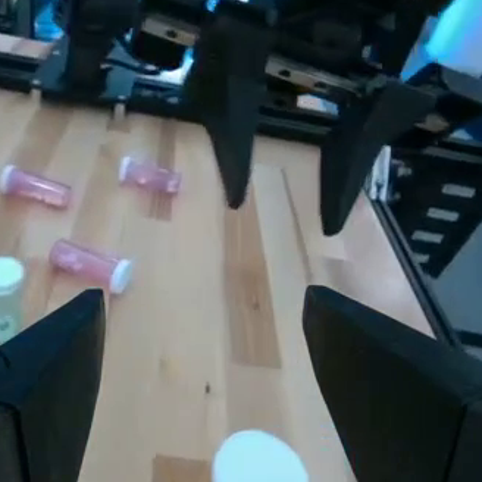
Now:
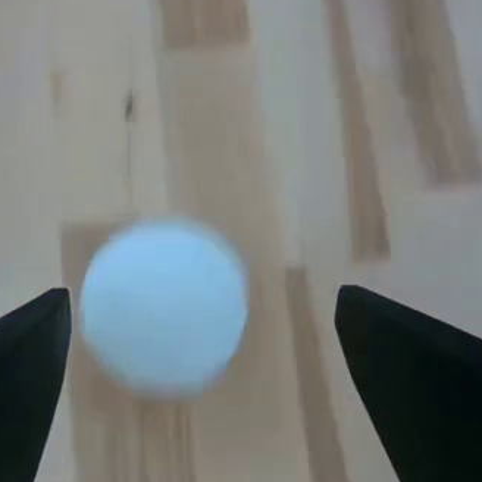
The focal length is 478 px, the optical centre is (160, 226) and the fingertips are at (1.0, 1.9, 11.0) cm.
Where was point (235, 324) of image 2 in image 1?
out of view
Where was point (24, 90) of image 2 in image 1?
[142, 364]
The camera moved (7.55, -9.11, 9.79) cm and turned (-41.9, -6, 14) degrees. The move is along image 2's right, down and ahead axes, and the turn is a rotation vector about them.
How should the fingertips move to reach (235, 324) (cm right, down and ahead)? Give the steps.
Same point in image 1: out of view, so can't triangulate
Depth ≈ 12.5 cm
Right of the camera = (x − centre x) × depth / focal length = (235 − 160) × 12.5 / 478 = 2.0 cm
Down from the camera = (y − centre y) × depth / focal length = (324 − 226) × 12.5 / 478 = 2.6 cm
From the fingertips = (right, down, depth) − fingertips = (2.0, 2.6, 12.5) − (1.0, 1.9, 11.0) = (1.0, 0.7, 1.5) cm
Would the fingertips close on that exact spot? maybe
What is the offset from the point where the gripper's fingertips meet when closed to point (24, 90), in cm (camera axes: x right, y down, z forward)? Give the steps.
Same point in image 1: (142, 364)
Lens distortion: small
Corrected for the turn = (142, 364) rotated by (41.9, 6, -14) degrees = (184, -8)
Parallax in x = 184 − 24 = 160 px
Pixels from centre = 184 − 160 = 24 px
Depth = (focal length × move right − pixels from centre × move ahead) / parallax = (478 × 7.55 − 24 × 9.79) / 160 = (3608.9 − 234.96) / 160 = 3373.94 / 160 = 21.1 cm
Right of the camera = (x − centre x) × depth / focal length = (24 − 160) × 21.1 / 478 = -6.0 cm
Down from the camera = (y − centre y) × depth / focal length = (90 − 226) × 21.1 / 478 = -6.0 cm
From the fingertips = (right, down, depth) − fingertips = (-6.0, -6.0, 21.1) − (1.0, 1.9, 11.0) = (-7.0, -7.9, 10.1) cm
Would the fingertips close on that exact spot? no
